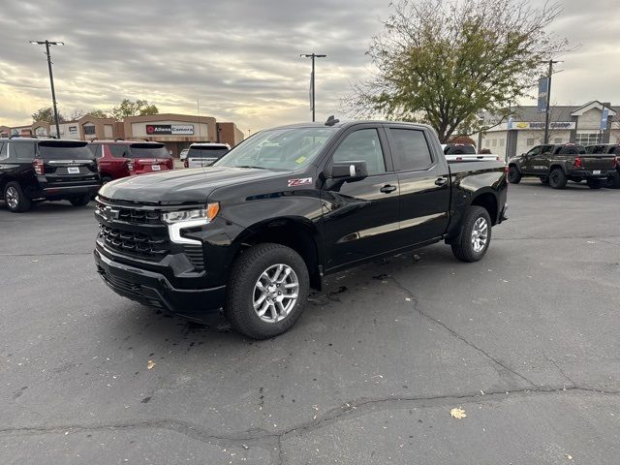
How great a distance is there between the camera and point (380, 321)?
4.12 m

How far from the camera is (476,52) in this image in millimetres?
19562

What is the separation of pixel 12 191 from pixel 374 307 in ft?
34.2

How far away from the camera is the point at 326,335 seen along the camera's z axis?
150 inches

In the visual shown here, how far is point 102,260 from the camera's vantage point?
3.73 m

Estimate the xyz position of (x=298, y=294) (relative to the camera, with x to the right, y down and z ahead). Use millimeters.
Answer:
(-98, 550, 3811)

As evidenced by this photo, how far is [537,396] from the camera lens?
2.90 metres

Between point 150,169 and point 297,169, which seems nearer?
point 297,169

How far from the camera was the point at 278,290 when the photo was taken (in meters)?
3.71

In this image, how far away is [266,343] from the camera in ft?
12.0

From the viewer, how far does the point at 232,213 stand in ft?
10.9

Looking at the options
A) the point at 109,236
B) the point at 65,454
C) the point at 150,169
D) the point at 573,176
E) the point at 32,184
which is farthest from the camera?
the point at 573,176

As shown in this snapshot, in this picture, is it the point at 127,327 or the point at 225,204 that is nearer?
the point at 225,204

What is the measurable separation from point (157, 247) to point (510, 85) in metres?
21.9

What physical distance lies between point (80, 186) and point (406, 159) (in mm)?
8936

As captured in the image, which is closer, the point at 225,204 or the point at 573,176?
the point at 225,204

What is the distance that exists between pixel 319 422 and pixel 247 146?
3.28 metres

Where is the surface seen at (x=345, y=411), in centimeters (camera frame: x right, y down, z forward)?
(22, 113, 275)

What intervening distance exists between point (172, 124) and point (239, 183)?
54.4 metres

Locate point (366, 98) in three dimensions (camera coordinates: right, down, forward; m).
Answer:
(3.02, -7.16, 23.11)

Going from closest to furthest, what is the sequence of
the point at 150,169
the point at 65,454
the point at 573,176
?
the point at 65,454
the point at 150,169
the point at 573,176

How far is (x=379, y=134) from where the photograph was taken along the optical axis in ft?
15.3

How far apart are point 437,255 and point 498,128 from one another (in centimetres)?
4740
